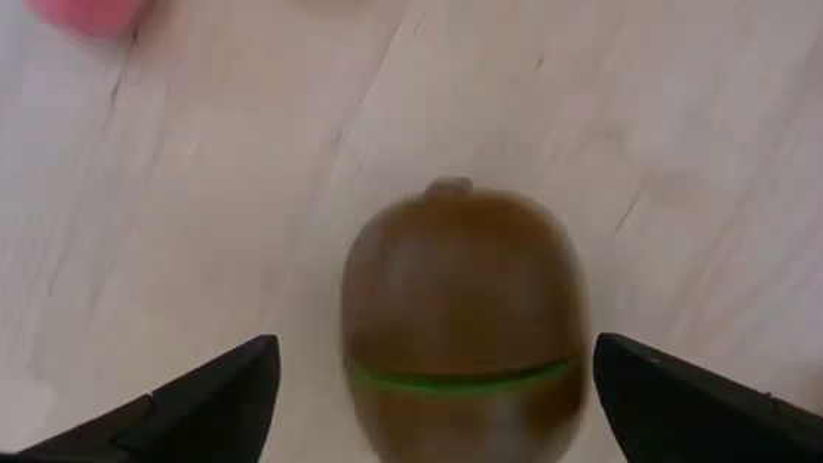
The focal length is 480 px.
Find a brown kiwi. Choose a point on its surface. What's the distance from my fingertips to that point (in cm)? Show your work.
Where the fingertips would meet: pixel (427, 356), depth ≈ 11.0 cm
Brown kiwi: pixel (466, 356), depth ≈ 8.8 cm
Ahead = object depth - fingertip depth = 8.8 - 11.0 = -2.2 cm
Right of the fingertips ≈ 0.5 cm
Down from the fingertips ≈ -0.4 cm
Distance = √(ahead² + right² + down²) = √((-2.2)² + 0.5² + (-0.4)²) = 2.3 cm
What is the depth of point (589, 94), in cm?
12.0
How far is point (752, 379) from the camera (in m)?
0.121
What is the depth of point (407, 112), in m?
0.124
